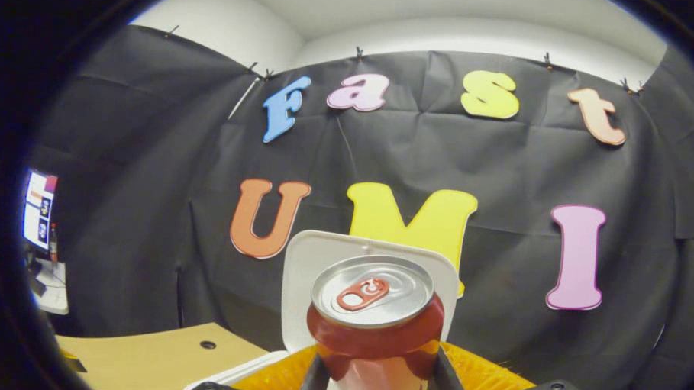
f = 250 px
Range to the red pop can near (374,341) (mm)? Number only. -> 76
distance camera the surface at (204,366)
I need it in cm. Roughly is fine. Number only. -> 41
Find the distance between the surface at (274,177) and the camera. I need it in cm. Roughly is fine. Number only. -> 85
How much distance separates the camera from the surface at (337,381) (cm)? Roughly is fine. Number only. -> 10
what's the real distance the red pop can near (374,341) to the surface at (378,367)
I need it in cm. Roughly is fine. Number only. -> 2
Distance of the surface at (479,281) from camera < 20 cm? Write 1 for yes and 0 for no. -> 0
